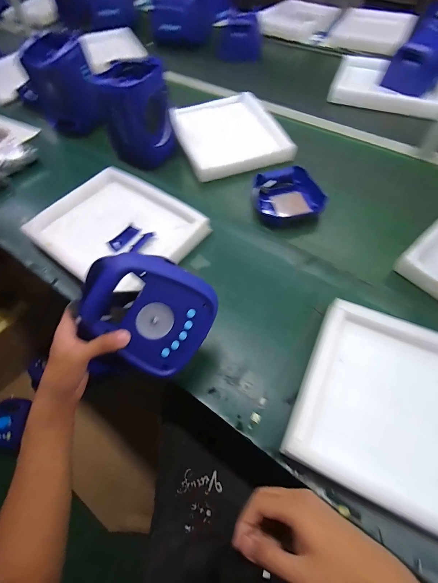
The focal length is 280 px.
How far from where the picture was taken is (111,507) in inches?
31.02

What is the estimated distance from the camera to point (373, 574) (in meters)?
0.259

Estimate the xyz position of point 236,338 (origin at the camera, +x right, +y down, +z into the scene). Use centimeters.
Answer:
(3.4, 9.2, 54.2)

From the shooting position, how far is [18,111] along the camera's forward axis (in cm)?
112.1

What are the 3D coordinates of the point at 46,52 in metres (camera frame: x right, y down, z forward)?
(-0.520, -0.723, 0.858)

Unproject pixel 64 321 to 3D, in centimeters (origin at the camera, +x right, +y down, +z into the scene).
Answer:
(-21.9, 4.4, 39.8)

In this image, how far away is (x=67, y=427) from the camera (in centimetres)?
38.3

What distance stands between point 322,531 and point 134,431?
69.5cm

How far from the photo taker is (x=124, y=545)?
2.499 ft

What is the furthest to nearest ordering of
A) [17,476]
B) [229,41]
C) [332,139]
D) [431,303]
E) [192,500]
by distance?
[229,41] > [332,139] > [431,303] > [192,500] > [17,476]

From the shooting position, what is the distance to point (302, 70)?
1483 millimetres

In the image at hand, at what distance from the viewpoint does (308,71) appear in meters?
1.476

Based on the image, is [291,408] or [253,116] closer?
[291,408]

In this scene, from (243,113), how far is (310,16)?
929mm

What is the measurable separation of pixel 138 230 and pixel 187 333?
362mm

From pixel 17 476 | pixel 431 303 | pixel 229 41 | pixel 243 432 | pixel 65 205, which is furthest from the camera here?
pixel 229 41

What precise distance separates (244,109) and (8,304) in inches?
47.22

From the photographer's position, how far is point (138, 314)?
395 mm

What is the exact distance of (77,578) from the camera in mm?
703

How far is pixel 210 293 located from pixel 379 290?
392 mm

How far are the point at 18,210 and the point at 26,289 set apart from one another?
0.409 m

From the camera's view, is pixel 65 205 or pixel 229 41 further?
pixel 229 41

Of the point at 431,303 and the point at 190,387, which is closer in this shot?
the point at 190,387
